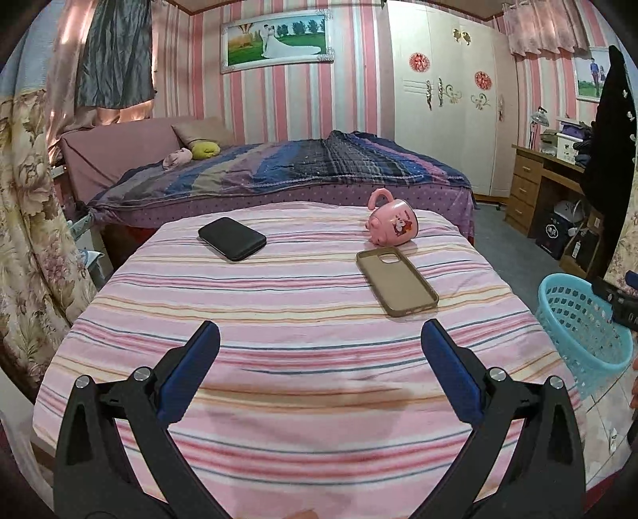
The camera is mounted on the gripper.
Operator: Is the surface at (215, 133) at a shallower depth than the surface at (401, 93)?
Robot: No
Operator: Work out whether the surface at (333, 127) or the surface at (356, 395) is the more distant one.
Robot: The surface at (333, 127)
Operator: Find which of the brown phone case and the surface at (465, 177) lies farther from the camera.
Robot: The surface at (465, 177)
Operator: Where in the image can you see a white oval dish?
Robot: Not in the image
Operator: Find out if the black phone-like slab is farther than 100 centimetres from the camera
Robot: No
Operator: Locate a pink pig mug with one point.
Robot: (393, 224)
